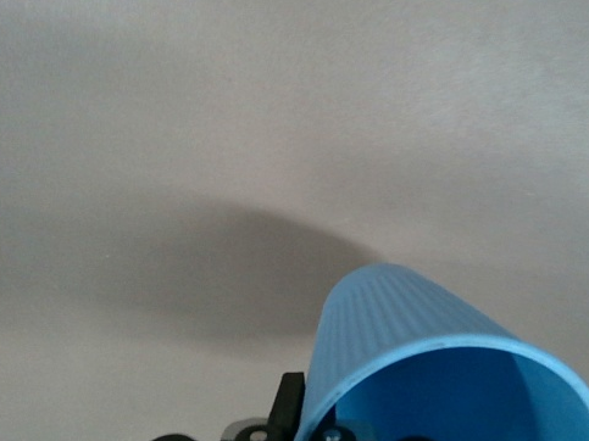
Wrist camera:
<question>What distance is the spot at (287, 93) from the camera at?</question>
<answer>9 in</answer>
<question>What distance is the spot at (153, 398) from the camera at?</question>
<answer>10 in</answer>
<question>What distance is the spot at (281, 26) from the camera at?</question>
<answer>8 in</answer>
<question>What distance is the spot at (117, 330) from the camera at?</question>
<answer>10 in</answer>
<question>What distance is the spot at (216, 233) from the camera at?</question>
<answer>9 in</answer>
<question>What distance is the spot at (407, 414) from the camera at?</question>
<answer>8 in</answer>
